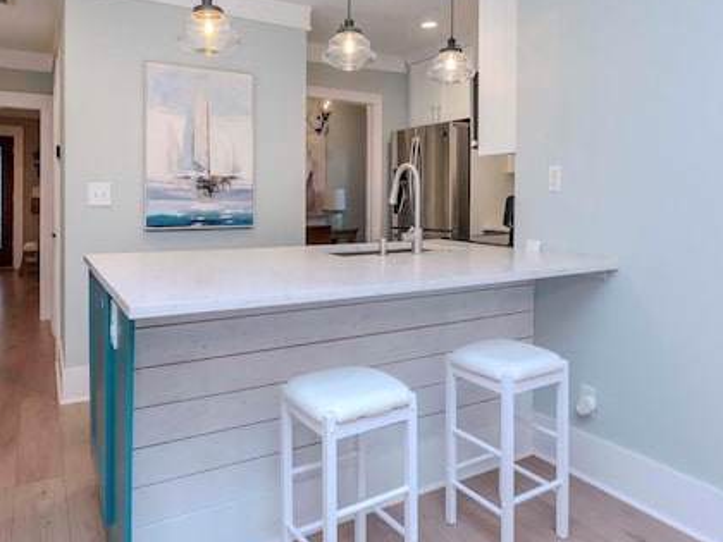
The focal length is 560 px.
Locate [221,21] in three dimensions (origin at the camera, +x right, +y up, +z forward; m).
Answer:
(-0.54, 0.96, 2.09)

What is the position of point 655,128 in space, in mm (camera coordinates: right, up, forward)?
(1090, 533, 2061)

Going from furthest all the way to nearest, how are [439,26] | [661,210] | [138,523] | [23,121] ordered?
[23,121] > [439,26] > [661,210] > [138,523]

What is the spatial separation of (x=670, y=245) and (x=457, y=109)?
279 cm

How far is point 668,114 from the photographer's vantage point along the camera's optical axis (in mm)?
2009

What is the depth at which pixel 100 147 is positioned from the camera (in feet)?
10.5

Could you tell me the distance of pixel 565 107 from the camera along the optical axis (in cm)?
240

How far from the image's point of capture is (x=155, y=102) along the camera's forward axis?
131 inches

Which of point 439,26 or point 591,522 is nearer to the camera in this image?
point 591,522

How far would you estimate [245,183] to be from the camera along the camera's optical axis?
366cm

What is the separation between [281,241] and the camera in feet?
12.8

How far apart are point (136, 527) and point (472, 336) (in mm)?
1382

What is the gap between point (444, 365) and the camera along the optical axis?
224cm

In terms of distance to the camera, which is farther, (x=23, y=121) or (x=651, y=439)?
(x=23, y=121)

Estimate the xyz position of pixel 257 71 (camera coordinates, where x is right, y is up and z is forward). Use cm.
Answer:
(-69, 133, 364)

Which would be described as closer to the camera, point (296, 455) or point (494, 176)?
point (296, 455)

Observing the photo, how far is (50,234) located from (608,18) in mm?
5066

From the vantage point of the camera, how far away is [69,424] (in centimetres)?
297

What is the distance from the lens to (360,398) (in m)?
1.55

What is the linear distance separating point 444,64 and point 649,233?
1.16 m

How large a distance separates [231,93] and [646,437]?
2.93 metres

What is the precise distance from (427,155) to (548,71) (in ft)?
7.77

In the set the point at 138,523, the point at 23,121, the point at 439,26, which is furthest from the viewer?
the point at 23,121
